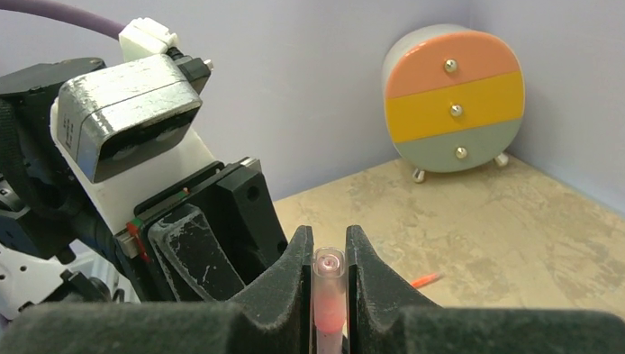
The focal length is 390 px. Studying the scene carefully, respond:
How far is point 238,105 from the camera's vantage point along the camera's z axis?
73.6 cm

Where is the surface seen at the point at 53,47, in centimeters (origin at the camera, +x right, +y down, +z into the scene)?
(-39.8, -19.9, 62.3)

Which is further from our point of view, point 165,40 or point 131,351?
point 165,40

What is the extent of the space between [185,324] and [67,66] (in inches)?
8.79

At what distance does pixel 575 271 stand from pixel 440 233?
189mm

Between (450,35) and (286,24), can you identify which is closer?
(450,35)

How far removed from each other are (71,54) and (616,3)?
2.611 ft

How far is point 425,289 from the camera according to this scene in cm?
51.7

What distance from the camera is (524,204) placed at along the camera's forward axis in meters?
0.618

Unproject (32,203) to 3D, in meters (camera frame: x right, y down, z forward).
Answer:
(-0.157, 0.015, 0.225)

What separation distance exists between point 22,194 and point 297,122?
58.9cm

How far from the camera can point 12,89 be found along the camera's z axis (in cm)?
19.0

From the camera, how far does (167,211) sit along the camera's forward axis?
16.8 cm

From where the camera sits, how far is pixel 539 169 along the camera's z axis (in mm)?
716

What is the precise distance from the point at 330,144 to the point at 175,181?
0.644 metres

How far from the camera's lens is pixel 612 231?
532 millimetres

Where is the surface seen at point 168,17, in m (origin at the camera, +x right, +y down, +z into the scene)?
(-0.232, -0.258, 0.649)

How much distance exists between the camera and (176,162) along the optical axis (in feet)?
0.604

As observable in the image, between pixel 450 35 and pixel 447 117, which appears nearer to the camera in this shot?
pixel 450 35

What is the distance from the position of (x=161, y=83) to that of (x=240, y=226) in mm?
73

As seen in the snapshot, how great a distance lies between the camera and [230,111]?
2.410ft

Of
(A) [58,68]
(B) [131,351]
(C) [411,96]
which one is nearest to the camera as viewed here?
(B) [131,351]

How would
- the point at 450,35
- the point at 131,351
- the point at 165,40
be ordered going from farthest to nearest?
1. the point at 450,35
2. the point at 165,40
3. the point at 131,351
